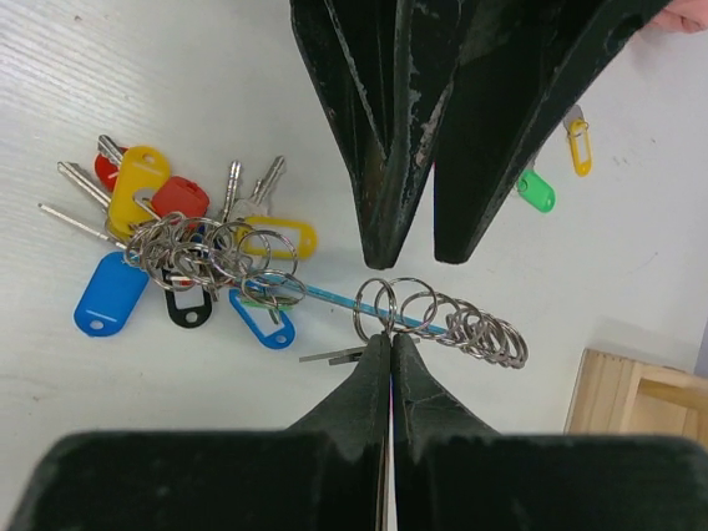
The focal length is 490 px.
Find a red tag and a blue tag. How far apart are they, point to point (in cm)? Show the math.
Red tag: pixel (178, 196), depth: about 23.1 cm
Blue tag: pixel (115, 289), depth: about 23.0 cm
Gap across the image: about 5.4 cm
Depth gap = 23.1 - 23.0 = 0.1 cm
Straight-line distance = sqrt(gap across the image^2 + depth gap^2) = sqrt(5.4^2 + 0.1^2) = 5.4 cm
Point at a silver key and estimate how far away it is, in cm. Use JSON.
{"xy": [76, 175], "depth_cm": 22.6}
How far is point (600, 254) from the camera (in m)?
0.454
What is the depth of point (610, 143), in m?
0.444
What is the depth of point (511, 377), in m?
0.406
